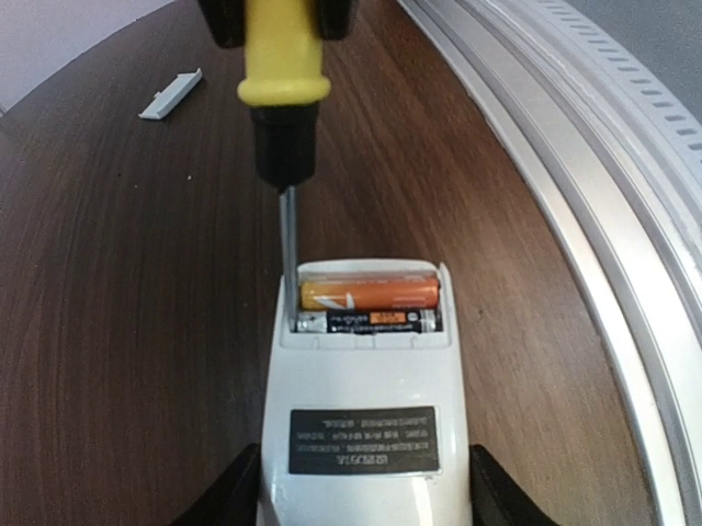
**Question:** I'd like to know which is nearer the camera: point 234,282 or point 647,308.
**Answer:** Point 647,308, I think.

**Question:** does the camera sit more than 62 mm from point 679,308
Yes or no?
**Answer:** yes

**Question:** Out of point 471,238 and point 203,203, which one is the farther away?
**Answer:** That would be point 203,203.

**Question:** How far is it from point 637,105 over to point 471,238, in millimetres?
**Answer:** The distance is about 136 mm.

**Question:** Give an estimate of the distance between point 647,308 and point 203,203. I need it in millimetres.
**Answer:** About 198 mm, straight-line.

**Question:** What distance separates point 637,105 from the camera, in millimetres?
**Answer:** 147 mm or so.

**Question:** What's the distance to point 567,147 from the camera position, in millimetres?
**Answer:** Roughly 145 mm from the viewpoint.

